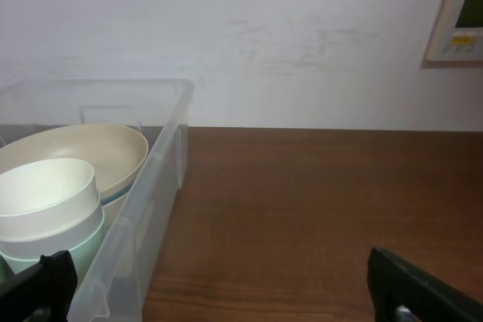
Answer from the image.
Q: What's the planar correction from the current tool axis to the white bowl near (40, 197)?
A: 16.1 cm to the left / 7.1 cm down
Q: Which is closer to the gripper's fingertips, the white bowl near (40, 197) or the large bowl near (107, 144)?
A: the white bowl
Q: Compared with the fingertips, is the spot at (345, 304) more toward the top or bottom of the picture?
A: bottom
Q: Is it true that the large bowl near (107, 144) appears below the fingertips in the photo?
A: no
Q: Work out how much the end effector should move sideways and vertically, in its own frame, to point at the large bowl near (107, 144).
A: 15.9 cm to the left / 8.6 cm down
